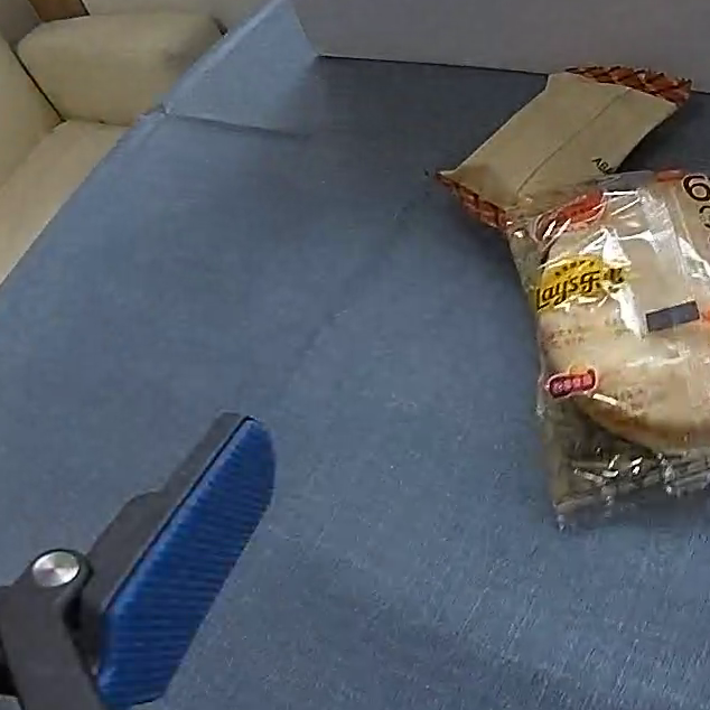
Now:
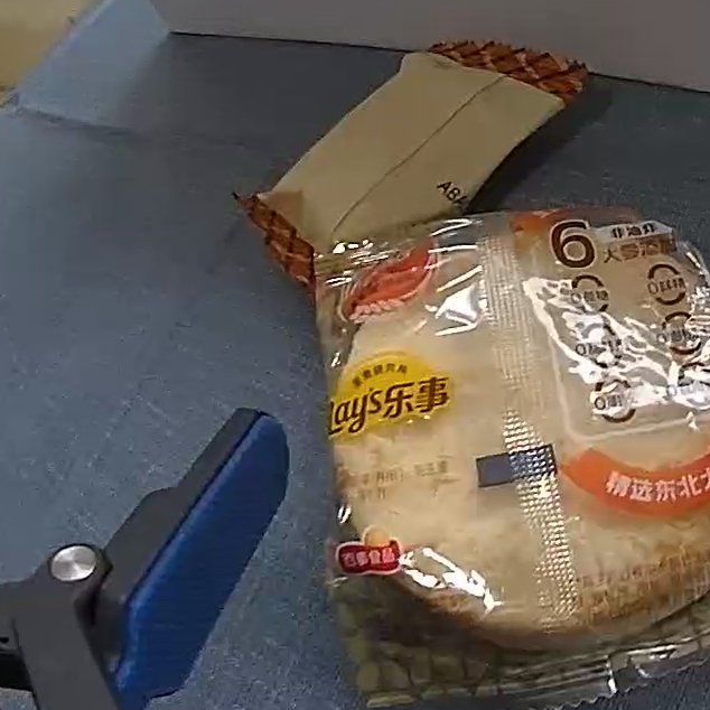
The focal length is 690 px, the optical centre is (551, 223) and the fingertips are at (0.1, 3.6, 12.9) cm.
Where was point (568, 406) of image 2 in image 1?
[704, 281]
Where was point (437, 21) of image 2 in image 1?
[551, 50]
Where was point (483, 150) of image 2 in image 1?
[622, 138]
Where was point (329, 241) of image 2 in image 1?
[515, 197]
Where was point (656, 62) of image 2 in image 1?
out of view
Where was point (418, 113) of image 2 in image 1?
[571, 113]
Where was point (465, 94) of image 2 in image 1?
[604, 100]
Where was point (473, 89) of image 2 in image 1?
[609, 97]
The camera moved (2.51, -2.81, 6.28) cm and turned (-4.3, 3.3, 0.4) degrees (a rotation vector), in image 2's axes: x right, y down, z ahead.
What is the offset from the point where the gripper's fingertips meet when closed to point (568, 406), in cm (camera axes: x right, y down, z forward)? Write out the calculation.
Match in image 1: (704, 281)
Lens distortion: small
With the camera's turn undone = (704, 281) rotated by (4.3, -3.3, -0.4) degrees = (663, 228)
Disparity in y = 228 − 406 = -178 px
Pixels from centre = 228 − 223 = 5 px
Depth = (focal length × move down − pixels from centre × move ahead) / disparity = (690 × (-2.81) − 5 × 6.28) / (-178) = (-1938.9 − 31.4) / (-178) = -1970.3 / (-178) = 11.1 cm
Right of the camera = (x − centre x) × depth / focal length = (568 − 551) × 11.1 / 690 = 0.3 cm
Down from the camera = (y − centre y) × depth / focal length = (406 − 223) × 11.1 / 690 = 2.9 cm
From the fingertips = (right, down, depth) − fingertips = (0.3, 2.9, 11.1) − (0.1, 3.6, 12.9) = (0.2, -0.7, -1.8) cm
Between the fingers? maybe
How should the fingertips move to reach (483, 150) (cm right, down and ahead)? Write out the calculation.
Match in image 1: (622, 138)
Lens distortion: small
With the camera's turn undone = (622, 138) rotated by (4.3, -3.3, -0.4) degrees = (582, 85)
Disparity in x = 582 − 483 = 99 px
Pixels from centre = 582 − 551 = 31 px
Depth = (focal length × move right − pixels from centre × move ahead) / disparity = (690 × 2.51 − 31 × 6.28) / 99 = (1731.9 − 194.68) / 99 = 1537.22 / 99 = 15.5 cm
Right of the camera = (x − centre x) × depth / focal length = (483 − 551) × 15.5 / 690 = -1.5 cm
Down from the camera = (y − centre y) × depth / focal length = (150 − 223) × 15.5 / 690 = -1.6 cm
From the fingertips = (right, down, depth) − fingertips = (-1.5, -1.6, 15.5) − (0.1, 3.6, 12.9) = (-1.6, -5.2, 2.6) cm
Between the fingers? no
